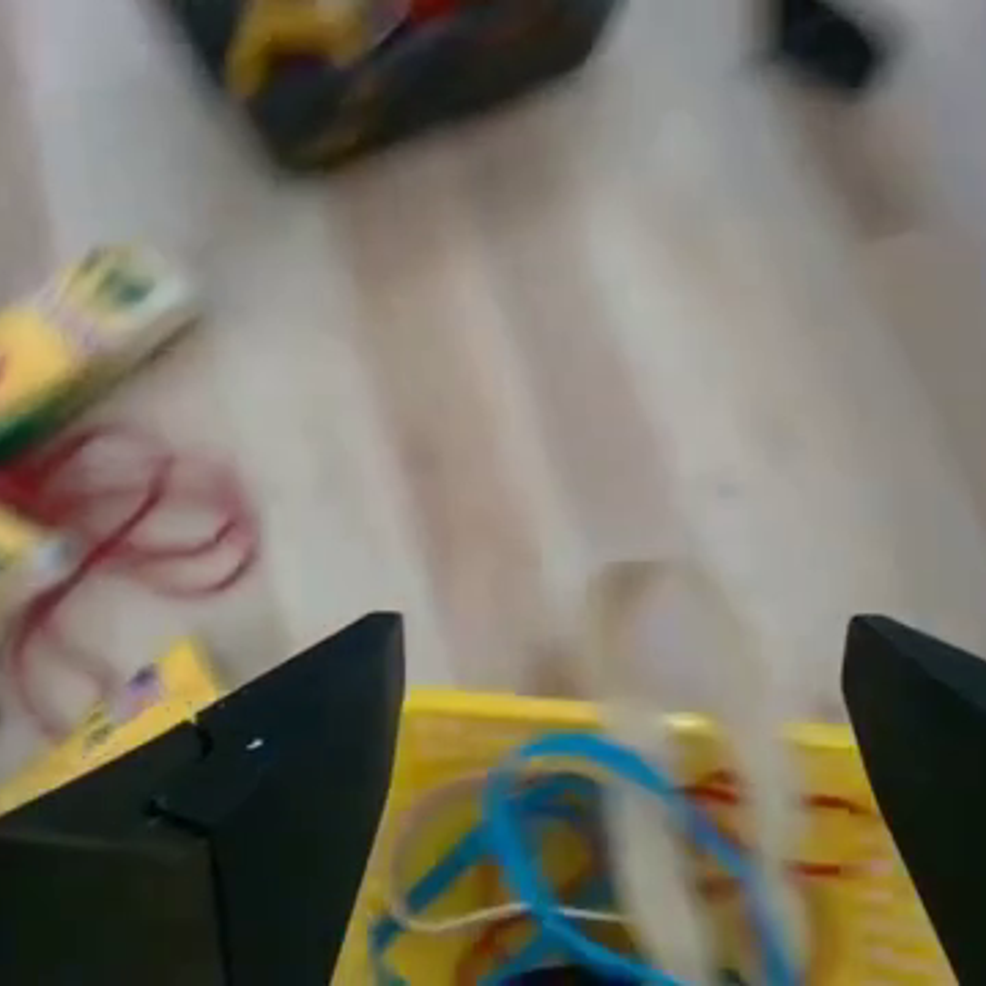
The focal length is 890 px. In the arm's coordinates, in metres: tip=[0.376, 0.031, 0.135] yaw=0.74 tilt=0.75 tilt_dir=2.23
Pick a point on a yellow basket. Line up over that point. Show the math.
Yellow basket: pixel (466, 727)
Where the gripper would land: (559, 736)
Offset right in the image ≈ -0.019 m
Offset up in the image ≈ 0.003 m
Image right, in the arm's axes = (cos(yaw), sin(yaw)) = (cos(0.74), sin(0.74)) = (0.738, 0.674)
Image up, in the arm's axes = (-sin(yaw), cos(yaw)) = (-0.674, 0.738)
Move = offset right × image right + offset up × image up = -0.019 × (0.738, 0.674) + 0.003 × (-0.674, 0.738) = (-0.016, -0.011) m
Goal = tip + move = (0.376, 0.031) + (-0.016, -0.011) = (0.360, 0.020) m
Length of the move = √((-0.016)² + (-0.011)²) = 0.019 m
Already lined up (within 0.02 m)? 0.019 < 0.02, so yes
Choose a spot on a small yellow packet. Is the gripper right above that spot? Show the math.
Small yellow packet: pixel (168, 694)
Where the gripper would land: (559, 736)
Offset right in the image ≈ -0.095 m
Offset up in the image ≈ 0.013 m
Image right, in the arm's axes = (cos(yaw), sin(yaw)) = (cos(0.74), sin(0.74)) = (0.738, 0.674)
Image up, in the arm's axes = (-sin(yaw), cos(yaw)) = (-0.674, 0.738)
Move = offset right × image right + offset up × image up = -0.095 × (0.738, 0.674) + 0.013 × (-0.674, 0.738) = (-0.079, -0.054) m
Goal = tip + move = (0.376, 0.031) + (-0.079, -0.054) = (0.297, -0.023) m
Length of the move = √((-0.079)² + (-0.054)²) = 0.096 m
Lined up (within 0.02 m)? 0.096 ≥ 0.02, so no
